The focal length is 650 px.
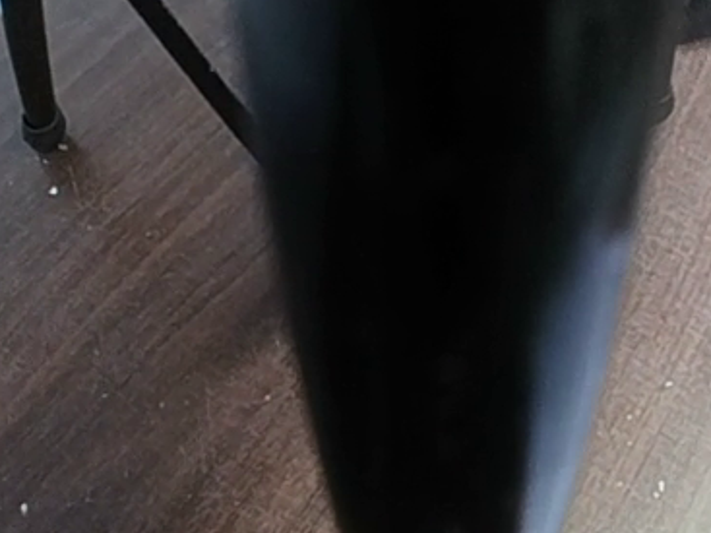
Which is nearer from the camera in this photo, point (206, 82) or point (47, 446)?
point (47, 446)

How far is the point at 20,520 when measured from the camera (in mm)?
190

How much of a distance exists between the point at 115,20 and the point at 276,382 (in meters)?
0.20

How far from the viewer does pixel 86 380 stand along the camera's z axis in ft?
0.69

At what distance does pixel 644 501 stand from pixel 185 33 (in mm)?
266

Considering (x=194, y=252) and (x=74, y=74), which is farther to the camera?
(x=74, y=74)

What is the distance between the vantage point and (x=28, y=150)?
0.26m

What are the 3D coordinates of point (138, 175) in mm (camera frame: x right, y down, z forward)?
(-86, -35, 248)

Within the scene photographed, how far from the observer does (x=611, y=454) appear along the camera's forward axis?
0.20 metres

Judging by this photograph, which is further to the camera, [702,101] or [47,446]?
[702,101]

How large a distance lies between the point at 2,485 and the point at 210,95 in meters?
0.17

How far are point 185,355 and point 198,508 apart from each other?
2.02 inches

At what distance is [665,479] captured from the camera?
19.1 cm

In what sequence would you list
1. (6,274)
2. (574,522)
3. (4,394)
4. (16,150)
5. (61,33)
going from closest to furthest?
(574,522)
(4,394)
(6,274)
(16,150)
(61,33)

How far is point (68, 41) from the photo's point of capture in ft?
0.93

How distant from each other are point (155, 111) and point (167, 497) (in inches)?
6.09

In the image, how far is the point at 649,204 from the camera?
0.24 meters

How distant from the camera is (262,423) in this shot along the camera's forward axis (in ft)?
0.67

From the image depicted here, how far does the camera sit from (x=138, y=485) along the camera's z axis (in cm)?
19.6

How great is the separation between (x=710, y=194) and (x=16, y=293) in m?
0.28

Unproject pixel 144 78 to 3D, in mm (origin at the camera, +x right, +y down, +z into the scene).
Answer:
(-95, -81, 271)

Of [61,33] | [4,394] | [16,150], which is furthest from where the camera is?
[61,33]

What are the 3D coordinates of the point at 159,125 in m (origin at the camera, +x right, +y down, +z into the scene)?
(-0.082, -0.057, 0.259)
